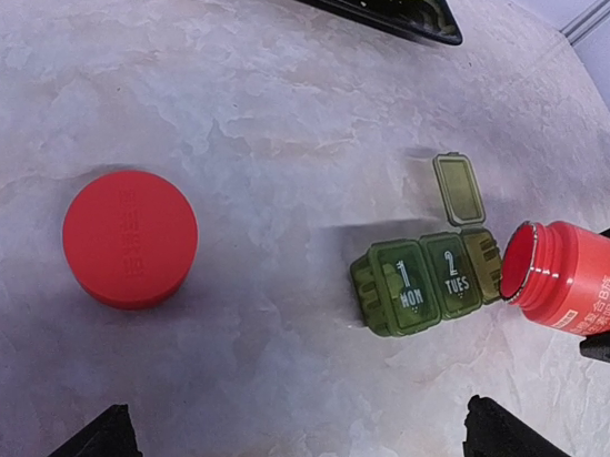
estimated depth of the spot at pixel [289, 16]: 23.9 cm
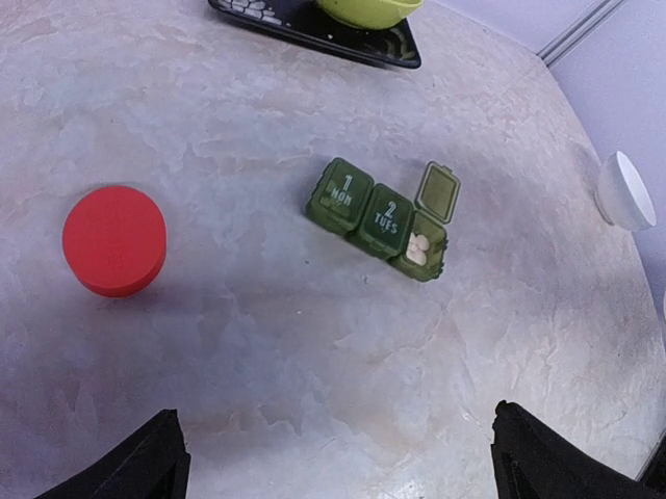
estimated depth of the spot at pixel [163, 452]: 8.2 cm
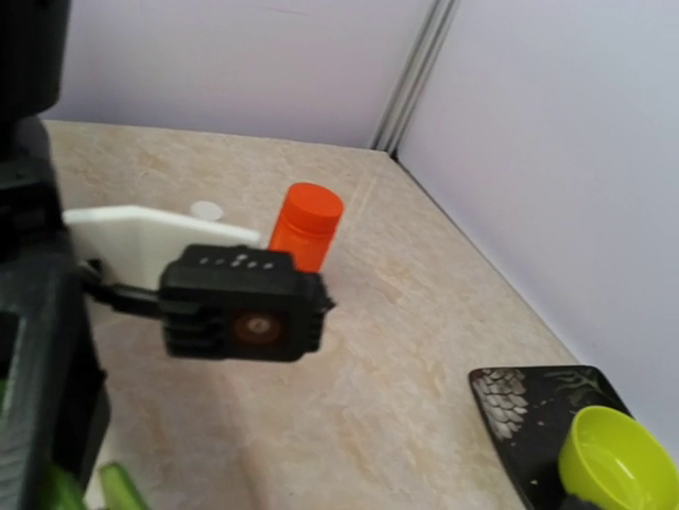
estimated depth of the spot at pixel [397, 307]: 55.8 cm
